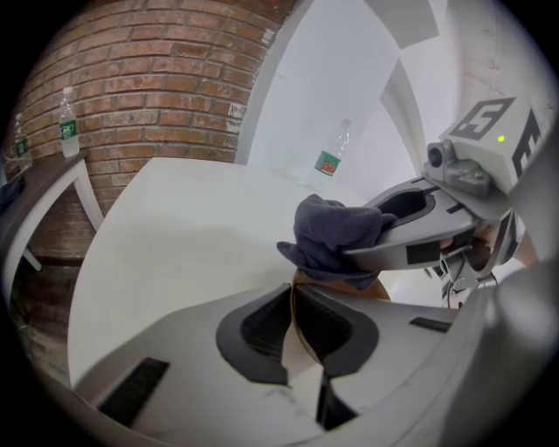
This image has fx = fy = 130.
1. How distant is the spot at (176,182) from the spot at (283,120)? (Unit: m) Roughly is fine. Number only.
0.31
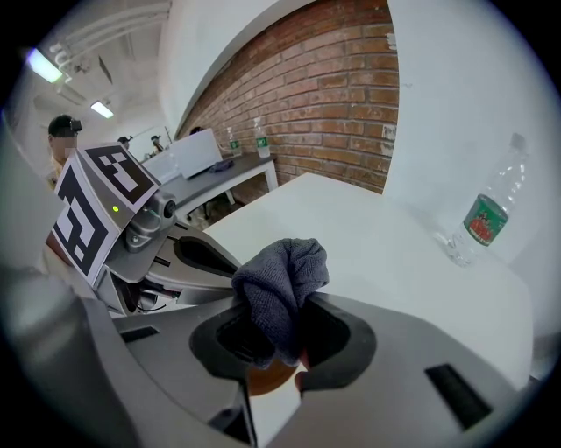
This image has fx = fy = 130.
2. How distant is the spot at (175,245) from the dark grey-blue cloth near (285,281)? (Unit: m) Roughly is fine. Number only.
0.11
